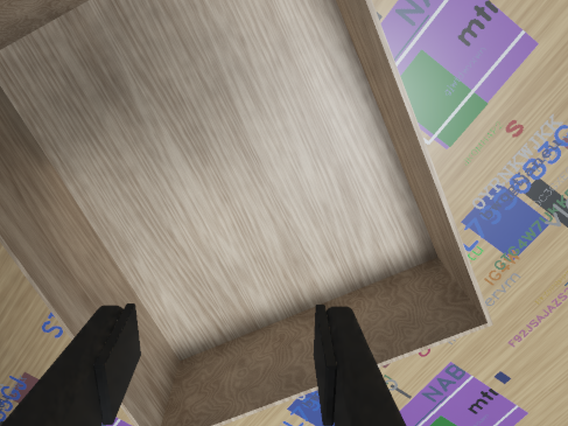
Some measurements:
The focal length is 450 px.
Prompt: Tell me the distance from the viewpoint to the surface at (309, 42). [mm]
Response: 224 millimeters

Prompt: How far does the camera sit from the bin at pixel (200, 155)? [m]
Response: 0.243 meters

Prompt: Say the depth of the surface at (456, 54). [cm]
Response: 23.0 centimeters

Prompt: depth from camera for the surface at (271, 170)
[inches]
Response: 9.7 inches

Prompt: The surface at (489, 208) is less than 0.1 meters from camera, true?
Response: no

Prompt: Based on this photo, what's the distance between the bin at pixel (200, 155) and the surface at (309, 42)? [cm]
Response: 8.2 centimeters

